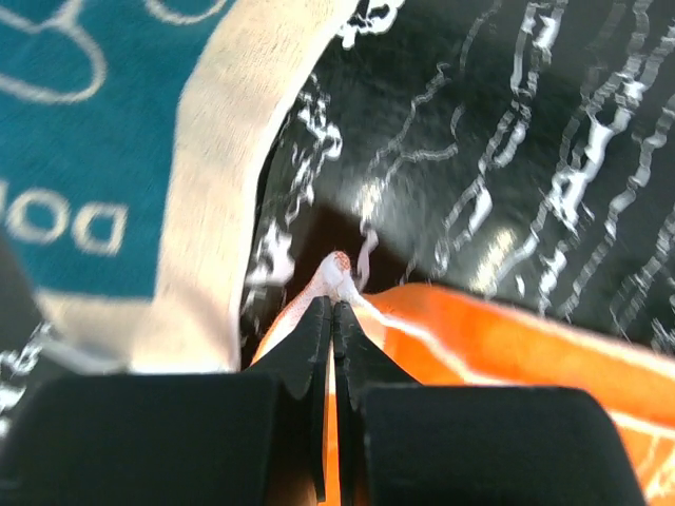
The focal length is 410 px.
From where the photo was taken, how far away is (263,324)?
0.265 metres

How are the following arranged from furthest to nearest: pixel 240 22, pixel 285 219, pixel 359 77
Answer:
pixel 285 219
pixel 359 77
pixel 240 22

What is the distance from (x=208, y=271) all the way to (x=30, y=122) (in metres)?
0.111

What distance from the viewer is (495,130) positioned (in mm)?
236

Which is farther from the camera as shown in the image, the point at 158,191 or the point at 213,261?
the point at 213,261

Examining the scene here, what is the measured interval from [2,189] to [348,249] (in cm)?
17.8

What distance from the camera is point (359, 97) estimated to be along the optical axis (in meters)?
0.223

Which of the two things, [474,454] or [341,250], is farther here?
[341,250]

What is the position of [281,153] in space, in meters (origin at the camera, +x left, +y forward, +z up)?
(0.032, 0.229, 0.058)

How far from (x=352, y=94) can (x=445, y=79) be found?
52 mm

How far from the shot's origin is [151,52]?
192 millimetres

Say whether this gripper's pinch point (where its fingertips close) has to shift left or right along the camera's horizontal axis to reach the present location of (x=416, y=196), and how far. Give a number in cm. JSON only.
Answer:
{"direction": "right", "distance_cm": 4.8}

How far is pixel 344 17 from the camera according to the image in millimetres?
207

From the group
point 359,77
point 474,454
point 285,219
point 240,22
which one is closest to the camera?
point 474,454

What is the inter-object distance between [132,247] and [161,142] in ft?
0.196

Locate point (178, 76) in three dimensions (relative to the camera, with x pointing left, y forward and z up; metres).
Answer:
(0.079, 0.202, 0.089)

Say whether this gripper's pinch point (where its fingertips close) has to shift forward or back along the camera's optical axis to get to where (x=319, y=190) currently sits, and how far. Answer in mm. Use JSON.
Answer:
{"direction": "forward", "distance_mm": 89}

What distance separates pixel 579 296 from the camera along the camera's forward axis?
282 mm

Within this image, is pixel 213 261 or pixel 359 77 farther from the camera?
pixel 213 261

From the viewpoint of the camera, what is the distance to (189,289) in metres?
0.242

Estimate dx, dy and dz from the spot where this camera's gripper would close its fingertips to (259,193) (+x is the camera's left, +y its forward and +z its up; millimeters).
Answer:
(43, 86, 56)

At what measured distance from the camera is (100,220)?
214 mm

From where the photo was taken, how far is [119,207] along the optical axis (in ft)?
0.711

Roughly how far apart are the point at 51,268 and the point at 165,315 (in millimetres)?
61

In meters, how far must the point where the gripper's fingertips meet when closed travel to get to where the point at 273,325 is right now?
0.117

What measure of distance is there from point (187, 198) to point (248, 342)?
0.100 meters

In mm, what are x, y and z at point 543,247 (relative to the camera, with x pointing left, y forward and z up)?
(-133, 266, 6)
